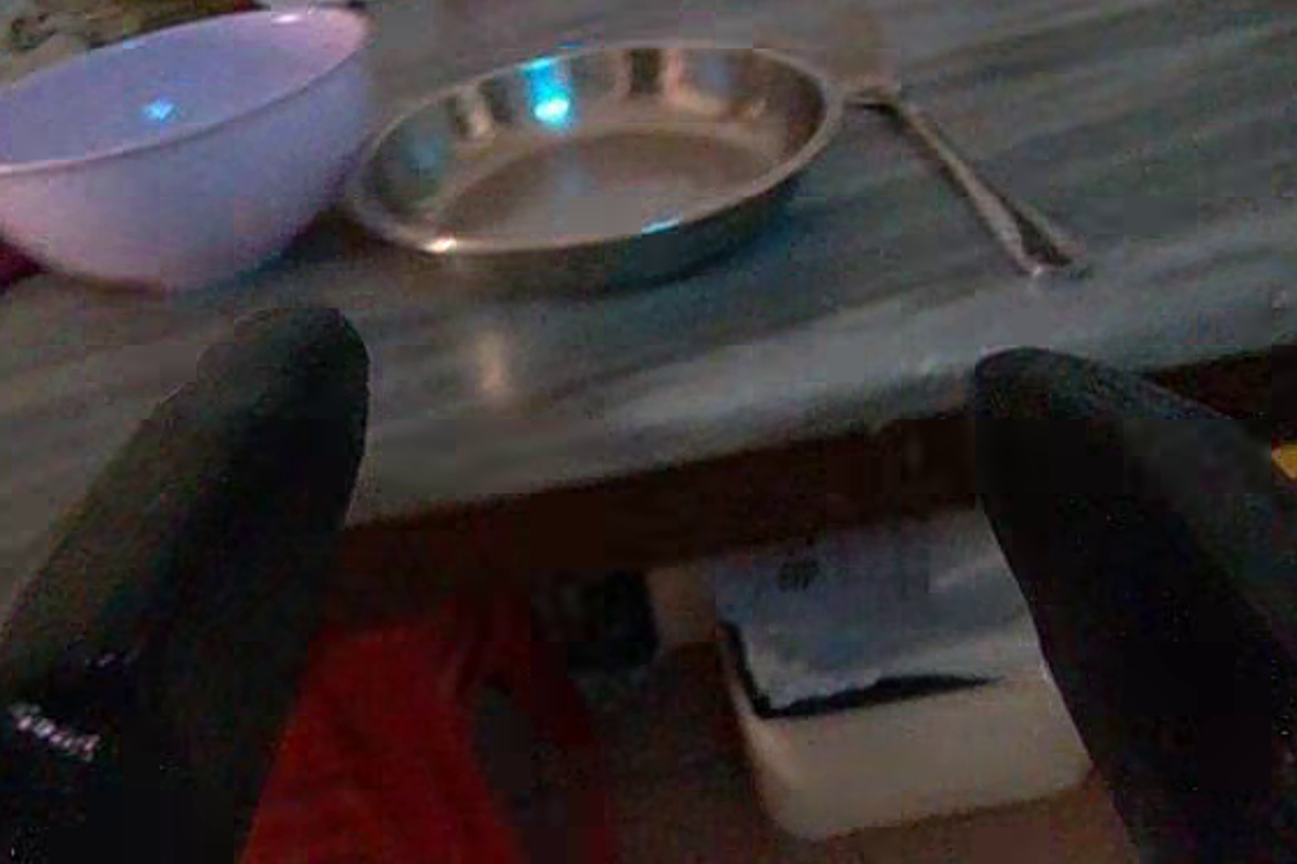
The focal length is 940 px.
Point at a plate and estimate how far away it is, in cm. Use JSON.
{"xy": [594, 170], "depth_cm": 32.0}
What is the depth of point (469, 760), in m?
0.54
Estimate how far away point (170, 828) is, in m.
0.06
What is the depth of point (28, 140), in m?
0.31
